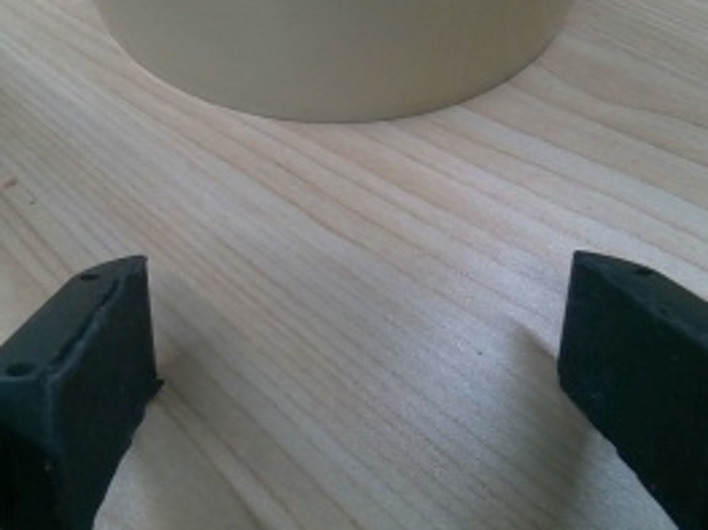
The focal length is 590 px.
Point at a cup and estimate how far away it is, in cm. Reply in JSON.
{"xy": [302, 22], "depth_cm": 10.9}
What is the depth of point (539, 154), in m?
0.127
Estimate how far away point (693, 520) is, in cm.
6.3
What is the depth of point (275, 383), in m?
0.102
